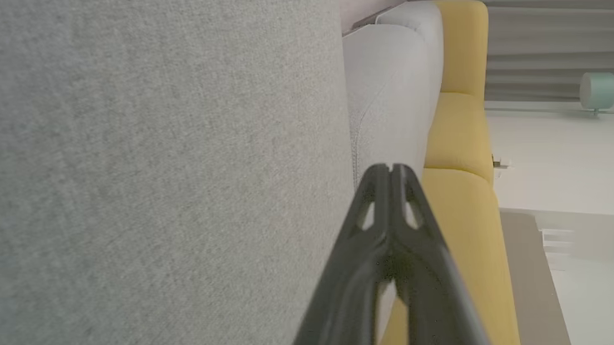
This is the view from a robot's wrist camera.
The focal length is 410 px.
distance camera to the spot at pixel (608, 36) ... 285.3 cm
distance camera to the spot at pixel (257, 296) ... 24.0 cm
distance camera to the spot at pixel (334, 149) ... 36.7 cm
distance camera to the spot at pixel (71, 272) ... 14.0 cm
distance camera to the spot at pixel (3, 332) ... 12.4 cm
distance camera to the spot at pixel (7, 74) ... 11.8 cm
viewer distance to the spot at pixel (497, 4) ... 306.0 cm
